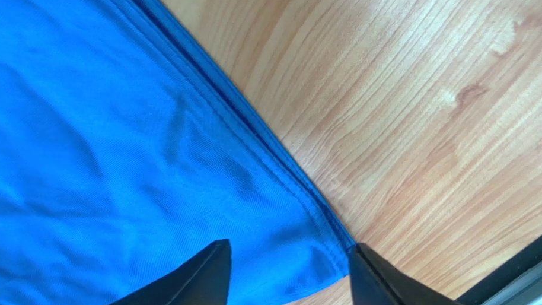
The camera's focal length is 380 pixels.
To be in line with the cloth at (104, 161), the fingertips should slide 76 mm to the left.
To be level with the cloth, the gripper must still advance 32 mm.
